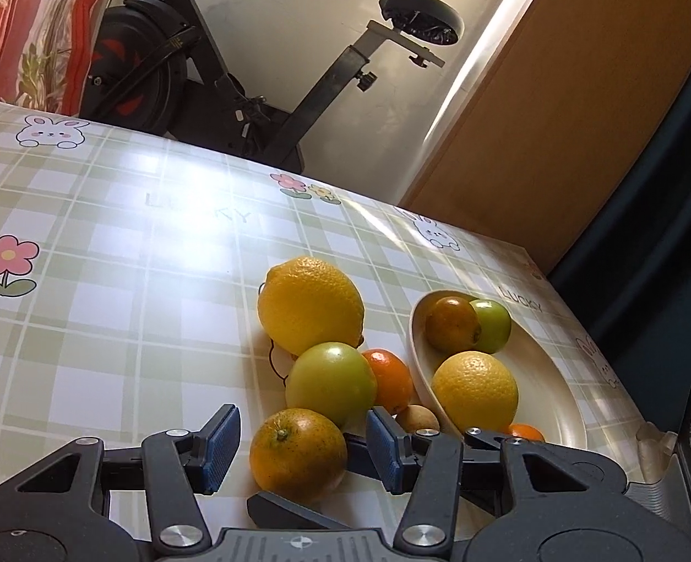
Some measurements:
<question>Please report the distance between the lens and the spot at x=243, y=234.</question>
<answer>Approximately 12.1 in.</answer>
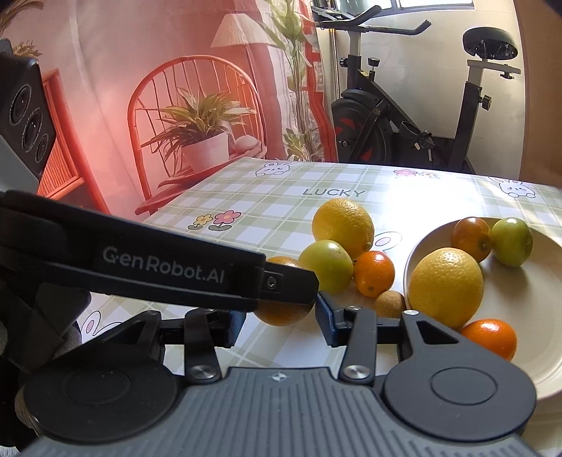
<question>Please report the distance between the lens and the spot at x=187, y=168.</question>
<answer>Approximately 25.3 in.</answer>
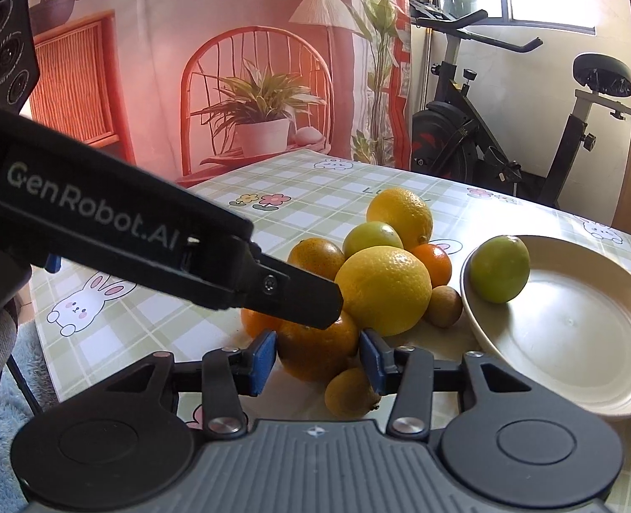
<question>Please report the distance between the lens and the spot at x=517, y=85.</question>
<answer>Approximately 36.7 in.</answer>
